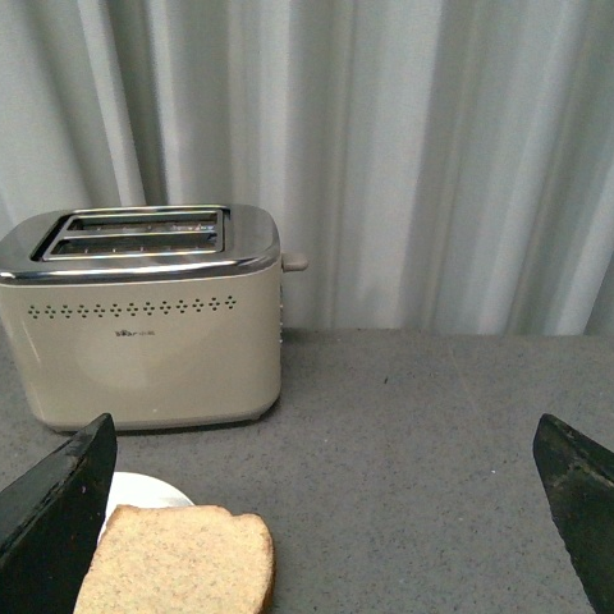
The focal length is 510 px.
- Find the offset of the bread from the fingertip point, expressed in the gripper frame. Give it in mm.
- Left: 70 millimeters, down: 258 millimeters and forward: 142 millimeters.
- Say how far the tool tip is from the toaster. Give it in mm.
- 348 millimeters.
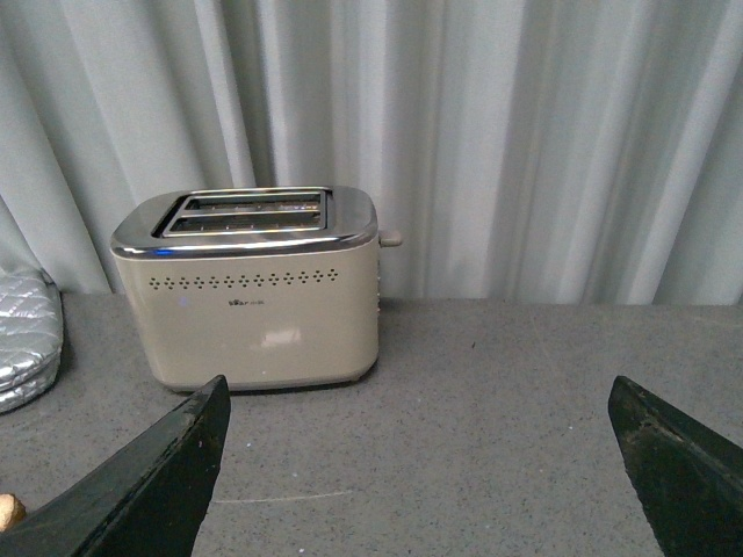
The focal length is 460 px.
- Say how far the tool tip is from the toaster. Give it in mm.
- 347 millimeters.
